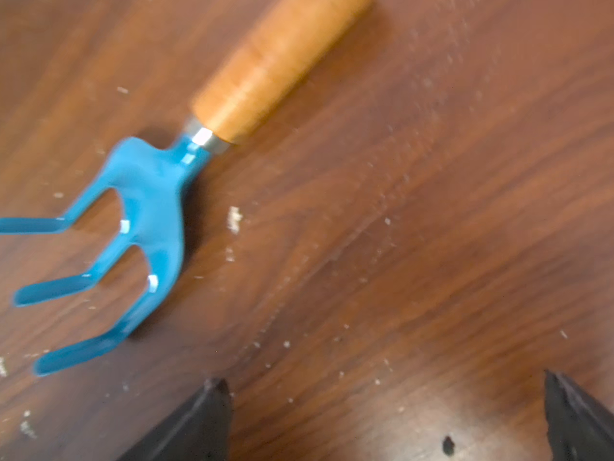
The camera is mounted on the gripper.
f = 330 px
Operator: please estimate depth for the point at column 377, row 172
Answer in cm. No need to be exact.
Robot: around 12 cm
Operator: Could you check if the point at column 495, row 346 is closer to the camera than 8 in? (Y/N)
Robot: Y
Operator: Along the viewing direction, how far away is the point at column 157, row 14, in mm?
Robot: around 175 mm
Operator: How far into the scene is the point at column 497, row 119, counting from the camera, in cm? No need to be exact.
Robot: around 10 cm
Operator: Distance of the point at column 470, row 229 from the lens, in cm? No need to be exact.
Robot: around 11 cm
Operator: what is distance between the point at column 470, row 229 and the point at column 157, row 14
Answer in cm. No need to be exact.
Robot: around 18 cm
